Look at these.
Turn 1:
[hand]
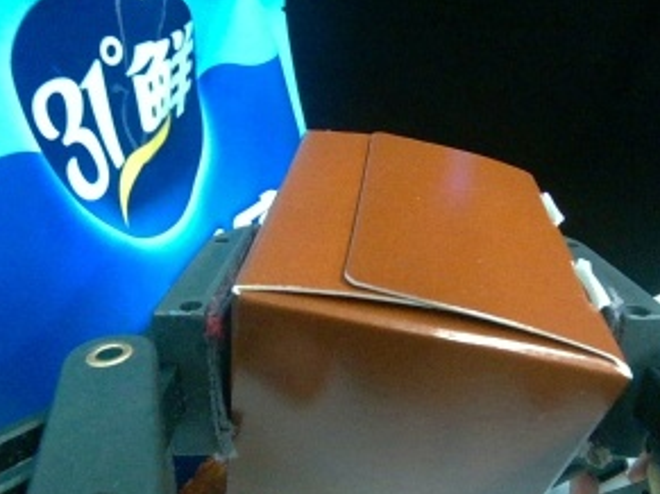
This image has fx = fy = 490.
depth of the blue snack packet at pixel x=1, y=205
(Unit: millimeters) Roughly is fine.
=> Roughly 88 mm.
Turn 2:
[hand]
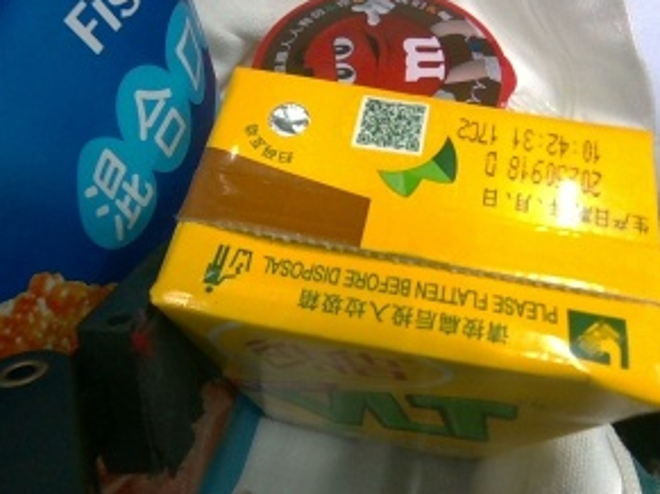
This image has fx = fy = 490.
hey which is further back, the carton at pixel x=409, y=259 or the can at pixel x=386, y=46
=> The can.
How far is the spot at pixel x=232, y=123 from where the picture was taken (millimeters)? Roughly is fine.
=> Roughly 67 mm.
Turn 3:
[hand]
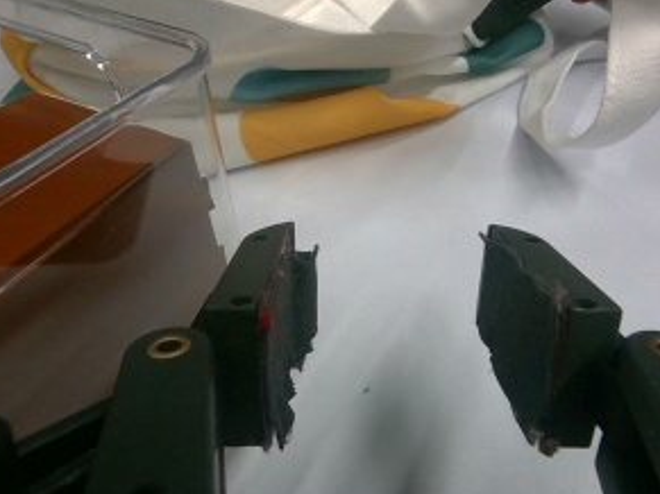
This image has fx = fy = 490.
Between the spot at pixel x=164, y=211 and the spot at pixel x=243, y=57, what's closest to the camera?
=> The spot at pixel x=164, y=211.
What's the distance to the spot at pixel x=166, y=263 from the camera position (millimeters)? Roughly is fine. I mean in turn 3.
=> Roughly 111 mm.
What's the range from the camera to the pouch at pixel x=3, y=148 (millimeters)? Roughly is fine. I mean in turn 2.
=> Roughly 55 mm.
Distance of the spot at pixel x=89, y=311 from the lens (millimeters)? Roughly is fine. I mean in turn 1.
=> Roughly 106 mm.
